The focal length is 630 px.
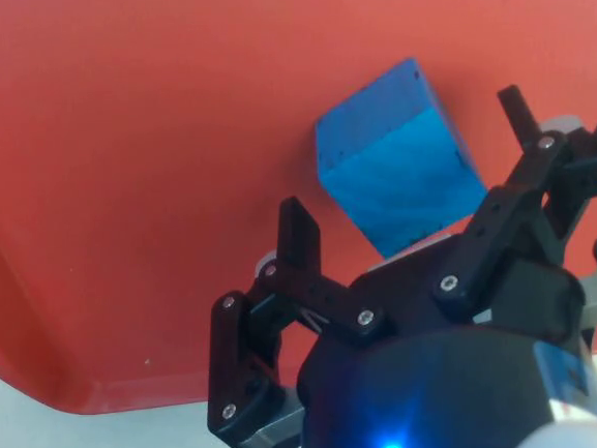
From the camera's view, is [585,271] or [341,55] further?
[585,271]

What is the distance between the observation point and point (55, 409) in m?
0.359

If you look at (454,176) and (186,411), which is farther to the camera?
(186,411)

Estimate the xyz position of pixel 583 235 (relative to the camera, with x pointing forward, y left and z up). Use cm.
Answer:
(30.6, -13.9, -0.6)

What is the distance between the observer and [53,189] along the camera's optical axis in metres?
0.292

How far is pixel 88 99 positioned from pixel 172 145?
0.038 metres

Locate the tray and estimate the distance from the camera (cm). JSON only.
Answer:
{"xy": [136, 139], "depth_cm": 27.7}

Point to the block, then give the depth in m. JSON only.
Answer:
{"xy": [399, 175], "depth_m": 0.230}

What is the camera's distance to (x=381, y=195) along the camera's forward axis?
236mm

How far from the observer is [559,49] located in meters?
0.254

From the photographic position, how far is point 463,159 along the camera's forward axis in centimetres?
22.5

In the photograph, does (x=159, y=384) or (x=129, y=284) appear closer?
(x=129, y=284)

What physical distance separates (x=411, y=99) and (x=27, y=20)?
14.9cm

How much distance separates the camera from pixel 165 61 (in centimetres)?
25.7

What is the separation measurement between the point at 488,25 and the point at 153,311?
216 millimetres

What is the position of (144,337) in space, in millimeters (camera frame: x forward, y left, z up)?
(349, 85, -63)

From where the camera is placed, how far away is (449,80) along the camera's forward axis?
26.2cm

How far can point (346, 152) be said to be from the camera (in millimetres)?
232

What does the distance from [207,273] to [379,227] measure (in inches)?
4.44
